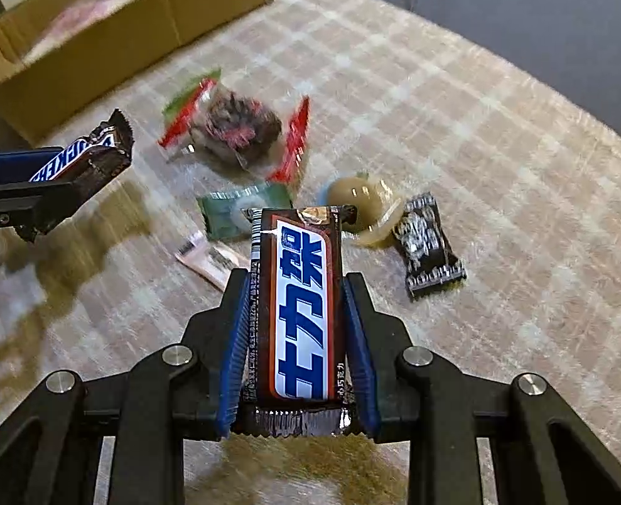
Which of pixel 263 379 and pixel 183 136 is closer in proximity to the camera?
pixel 263 379

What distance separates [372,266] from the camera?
185 millimetres

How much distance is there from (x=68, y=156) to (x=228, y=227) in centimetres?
8.7

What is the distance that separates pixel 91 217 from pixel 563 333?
0.265 meters

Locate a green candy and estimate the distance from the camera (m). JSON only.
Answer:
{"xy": [237, 211], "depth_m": 0.181}

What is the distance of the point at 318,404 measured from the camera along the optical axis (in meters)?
0.101

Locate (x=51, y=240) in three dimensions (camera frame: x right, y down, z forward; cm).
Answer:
(-15.6, -0.1, 19.7)

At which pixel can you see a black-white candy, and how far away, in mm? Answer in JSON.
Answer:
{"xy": [427, 242], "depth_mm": 178}

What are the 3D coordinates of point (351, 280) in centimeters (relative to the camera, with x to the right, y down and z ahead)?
(1.2, 0.8, 11.3)

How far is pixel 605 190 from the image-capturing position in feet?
0.622

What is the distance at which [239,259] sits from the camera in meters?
0.187

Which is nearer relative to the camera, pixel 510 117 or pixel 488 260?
pixel 488 260

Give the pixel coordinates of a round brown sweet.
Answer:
[355,196]

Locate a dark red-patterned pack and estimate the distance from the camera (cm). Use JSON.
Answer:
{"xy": [237, 127], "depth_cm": 19.1}

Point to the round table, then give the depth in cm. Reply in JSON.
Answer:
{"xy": [571, 227], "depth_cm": 18.3}

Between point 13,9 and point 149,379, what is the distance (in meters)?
0.410

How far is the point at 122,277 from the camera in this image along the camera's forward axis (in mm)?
187

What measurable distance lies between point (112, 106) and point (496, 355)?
29.2 cm

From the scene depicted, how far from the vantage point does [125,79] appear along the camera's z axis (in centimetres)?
25.6

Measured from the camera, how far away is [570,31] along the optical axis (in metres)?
0.466

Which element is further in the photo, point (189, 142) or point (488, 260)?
point (189, 142)

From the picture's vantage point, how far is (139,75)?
0.259 metres
